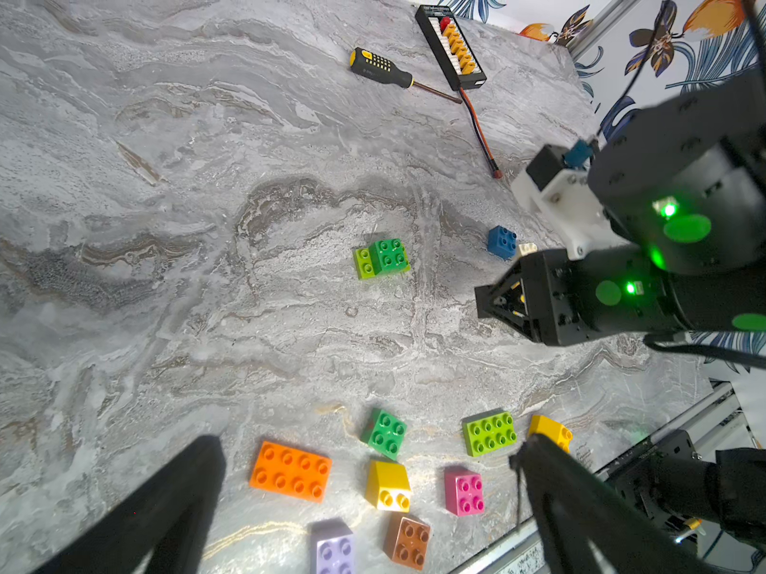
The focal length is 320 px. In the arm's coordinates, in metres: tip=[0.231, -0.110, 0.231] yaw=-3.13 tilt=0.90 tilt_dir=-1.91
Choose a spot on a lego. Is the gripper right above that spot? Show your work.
Lego: pixel (290, 471)
Going straight down, the gripper lands at: (274, 417)
Offset right in the picture ≈ 0.016 m
Offset up in the picture ≈ -0.039 m
Picture right, in the arm's axes = (cos(yaw), sin(yaw)) = (cos(-3.13), sin(-3.13)) = (-1.000, -0.012)
Picture up, in the arm's axes = (-sin(yaw), cos(yaw)) = (0.012, -1.000)
Move = offset right * picture right + offset up * picture up = 0.016 * (-1.000, -0.012) + (-0.039) * (0.012, -1.000) = (-0.016, 0.039) m
New position = tip + move = (0.231, -0.110) + (-0.016, 0.039) = (0.215, -0.071) m
Length of the move = sqrt((-0.016)^2 + 0.039^2) = 0.042 m
Lined up (within 0.02 m)? 0.042 >= 0.02, so no
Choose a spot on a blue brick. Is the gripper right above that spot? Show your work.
Blue brick: pixel (501, 244)
Going straight down, the gripper lands at: (274, 417)
Offset right in the picture ≈ 0.273 m
Offset up in the picture ≈ 0.198 m
Picture right, in the arm's axes = (cos(yaw), sin(yaw)) = (cos(-3.13), sin(-3.13)) = (-1.000, -0.012)
Picture up, in the arm's axes = (-sin(yaw), cos(yaw)) = (0.012, -1.000)
Move = offset right * picture right + offset up * picture up = 0.273 * (-1.000, -0.012) + 0.198 * (0.012, -1.000) = (-0.271, -0.201) m
New position = tip + move = (0.231, -0.110) + (-0.271, -0.201) = (-0.040, -0.311) m
Length of the move = sqrt((-0.271)^2 + (-0.201)^2) = 0.337 m
Lined up (within 0.02 m)? 0.337 >= 0.02, so no
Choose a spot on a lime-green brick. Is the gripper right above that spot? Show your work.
Lime-green brick: pixel (488, 433)
Going straight down, the gripper lands at: (274, 417)
Offset right in the picture ≈ 0.228 m
Offset up in the picture ≈ -0.020 m
Picture right, in the arm's axes = (cos(yaw), sin(yaw)) = (cos(-3.13), sin(-3.13)) = (-1.000, -0.012)
Picture up, in the arm's axes = (-sin(yaw), cos(yaw)) = (0.012, -1.000)
Move = offset right * picture right + offset up * picture up = 0.228 * (-1.000, -0.012) + (-0.020) * (0.012, -1.000) = (-0.228, 0.017) m
New position = tip + move = (0.231, -0.110) + (-0.228, 0.017) = (0.003, -0.093) m
Length of the move = sqrt((-0.228)^2 + 0.017^2) = 0.229 m
Lined up (within 0.02 m)? 0.229 >= 0.02, so no
